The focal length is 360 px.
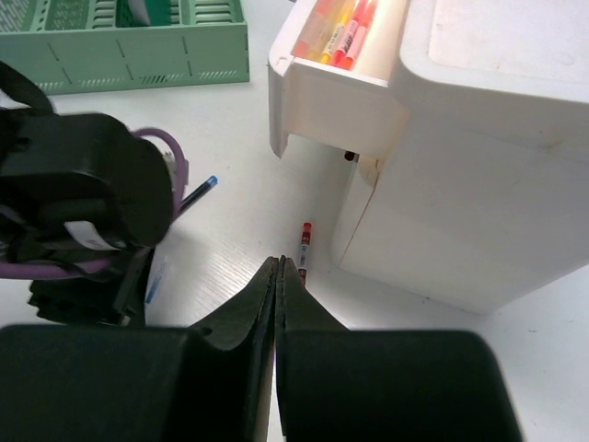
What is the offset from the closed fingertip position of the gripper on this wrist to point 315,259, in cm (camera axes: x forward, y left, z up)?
(25.2, -2.9, -2.0)

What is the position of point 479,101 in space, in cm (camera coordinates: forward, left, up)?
(18.3, -9.4, 6.4)

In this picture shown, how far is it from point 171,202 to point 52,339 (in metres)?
0.177

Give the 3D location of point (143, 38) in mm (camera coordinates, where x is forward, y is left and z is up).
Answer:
(446, 190, 235)

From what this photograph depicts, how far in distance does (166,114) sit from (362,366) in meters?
0.519

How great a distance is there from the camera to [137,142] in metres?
0.172

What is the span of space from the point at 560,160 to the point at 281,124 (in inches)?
6.68

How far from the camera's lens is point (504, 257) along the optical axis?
28.7cm

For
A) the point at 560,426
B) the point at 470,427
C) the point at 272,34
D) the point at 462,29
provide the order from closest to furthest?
the point at 470,427
the point at 462,29
the point at 560,426
the point at 272,34

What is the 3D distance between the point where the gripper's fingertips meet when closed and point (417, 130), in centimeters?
12.4

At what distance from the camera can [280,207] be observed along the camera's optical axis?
430 mm

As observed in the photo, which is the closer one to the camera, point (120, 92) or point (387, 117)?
point (387, 117)

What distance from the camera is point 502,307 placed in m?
0.389

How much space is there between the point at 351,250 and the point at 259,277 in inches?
9.75

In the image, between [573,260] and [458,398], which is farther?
[573,260]

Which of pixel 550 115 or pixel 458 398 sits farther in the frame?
pixel 550 115

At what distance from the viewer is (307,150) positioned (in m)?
0.475

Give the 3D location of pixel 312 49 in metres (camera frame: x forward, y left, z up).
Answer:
(0.271, -0.013, 0.134)

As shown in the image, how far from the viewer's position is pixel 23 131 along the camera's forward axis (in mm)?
163

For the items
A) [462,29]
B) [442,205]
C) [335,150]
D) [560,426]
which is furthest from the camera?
[335,150]

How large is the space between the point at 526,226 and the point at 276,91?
195 mm

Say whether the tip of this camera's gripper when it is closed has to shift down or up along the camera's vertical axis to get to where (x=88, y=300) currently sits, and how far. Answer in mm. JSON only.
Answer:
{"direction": "down", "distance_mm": 36}

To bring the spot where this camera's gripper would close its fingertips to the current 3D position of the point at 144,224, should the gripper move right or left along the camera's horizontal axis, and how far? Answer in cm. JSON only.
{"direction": "left", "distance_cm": 6.8}

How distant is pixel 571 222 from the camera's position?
0.236m

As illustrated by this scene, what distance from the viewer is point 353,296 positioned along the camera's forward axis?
0.384m

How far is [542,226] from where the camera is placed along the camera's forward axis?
24.6 centimetres

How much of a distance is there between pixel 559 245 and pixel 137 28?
0.495 metres
